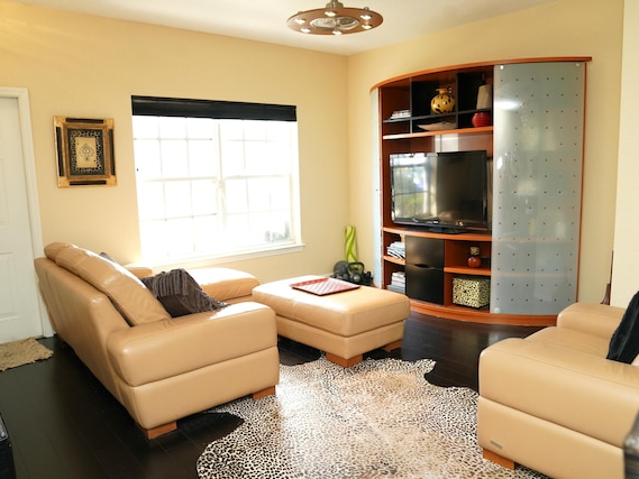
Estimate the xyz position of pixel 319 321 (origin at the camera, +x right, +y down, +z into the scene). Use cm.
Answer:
(0, 57, 357)

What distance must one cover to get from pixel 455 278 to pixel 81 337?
321 cm

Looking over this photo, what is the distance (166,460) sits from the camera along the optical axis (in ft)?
8.11

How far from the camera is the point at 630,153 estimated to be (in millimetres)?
3222

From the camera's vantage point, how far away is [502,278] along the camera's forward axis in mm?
4444

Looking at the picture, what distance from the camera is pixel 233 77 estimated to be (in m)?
5.41

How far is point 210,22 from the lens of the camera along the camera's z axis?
15.9 ft

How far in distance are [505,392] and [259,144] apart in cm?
432

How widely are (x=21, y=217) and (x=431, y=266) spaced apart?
11.9 feet

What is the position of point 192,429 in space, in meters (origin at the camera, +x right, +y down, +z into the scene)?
(-0.68, 1.02, 2.77)

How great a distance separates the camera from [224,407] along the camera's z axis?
3003 millimetres

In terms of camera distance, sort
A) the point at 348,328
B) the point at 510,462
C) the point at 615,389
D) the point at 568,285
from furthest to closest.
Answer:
the point at 568,285 > the point at 348,328 > the point at 510,462 > the point at 615,389

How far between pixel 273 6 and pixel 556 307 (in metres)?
3.56

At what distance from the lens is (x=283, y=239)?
6.15 meters

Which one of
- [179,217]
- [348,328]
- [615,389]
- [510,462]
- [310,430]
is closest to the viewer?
[615,389]

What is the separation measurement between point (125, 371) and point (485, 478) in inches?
69.4

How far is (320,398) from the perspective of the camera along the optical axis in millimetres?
3069

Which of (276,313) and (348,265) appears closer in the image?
(276,313)

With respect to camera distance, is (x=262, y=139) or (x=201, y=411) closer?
(x=201, y=411)

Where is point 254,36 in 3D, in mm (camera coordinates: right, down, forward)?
(-682, -2131, 5371)

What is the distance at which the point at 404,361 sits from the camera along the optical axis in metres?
3.62

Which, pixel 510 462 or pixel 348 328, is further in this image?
pixel 348 328

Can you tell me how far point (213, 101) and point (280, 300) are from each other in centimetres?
246
